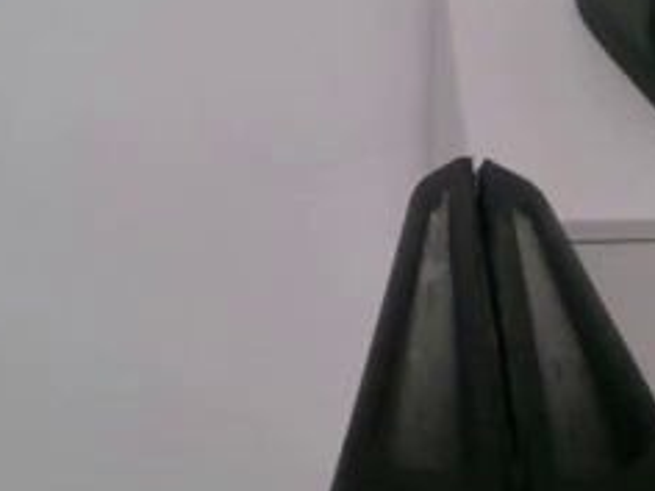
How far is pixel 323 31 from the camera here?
503 mm

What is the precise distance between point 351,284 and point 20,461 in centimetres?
33.1

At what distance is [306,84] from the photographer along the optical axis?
0.52 m

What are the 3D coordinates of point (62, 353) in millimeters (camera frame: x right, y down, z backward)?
(-190, 78, -669)

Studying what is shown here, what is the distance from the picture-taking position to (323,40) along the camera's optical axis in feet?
1.66

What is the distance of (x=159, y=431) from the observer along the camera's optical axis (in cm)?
72.4

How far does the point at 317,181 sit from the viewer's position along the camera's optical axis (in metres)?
0.57

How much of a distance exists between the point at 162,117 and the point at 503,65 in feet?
0.87

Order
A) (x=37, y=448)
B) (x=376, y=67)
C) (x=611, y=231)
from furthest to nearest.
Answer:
(x=37, y=448), (x=376, y=67), (x=611, y=231)

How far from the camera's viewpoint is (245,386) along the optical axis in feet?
2.25

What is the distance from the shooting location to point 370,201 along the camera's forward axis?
22.59 inches

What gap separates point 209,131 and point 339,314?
16.6 cm

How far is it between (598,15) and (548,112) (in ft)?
0.19

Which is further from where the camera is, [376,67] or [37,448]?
[37,448]

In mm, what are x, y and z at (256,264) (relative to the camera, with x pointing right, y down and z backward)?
(-46, 12, -610)

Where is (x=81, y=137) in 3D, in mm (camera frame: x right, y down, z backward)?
(-146, -65, -551)

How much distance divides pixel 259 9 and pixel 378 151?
0.368 feet

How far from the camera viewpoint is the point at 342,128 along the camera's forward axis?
21.27 inches

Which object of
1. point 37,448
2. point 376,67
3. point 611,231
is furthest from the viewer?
point 37,448

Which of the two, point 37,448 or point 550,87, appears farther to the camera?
point 37,448

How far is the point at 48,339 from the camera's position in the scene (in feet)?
2.16

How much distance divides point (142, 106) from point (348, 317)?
205 mm
